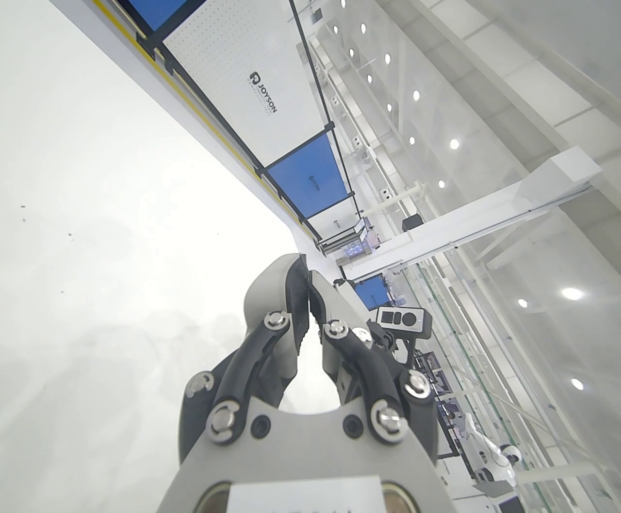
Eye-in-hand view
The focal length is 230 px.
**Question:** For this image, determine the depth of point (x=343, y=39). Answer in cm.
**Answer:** About 454.5cm

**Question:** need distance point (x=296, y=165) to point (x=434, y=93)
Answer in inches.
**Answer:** About 98.4in

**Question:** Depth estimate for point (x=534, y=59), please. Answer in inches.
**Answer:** About 79.4in

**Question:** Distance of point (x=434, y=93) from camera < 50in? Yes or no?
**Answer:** No

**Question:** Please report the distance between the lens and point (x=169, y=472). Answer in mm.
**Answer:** About 174mm

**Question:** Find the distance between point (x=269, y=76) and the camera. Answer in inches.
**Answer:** About 71.6in

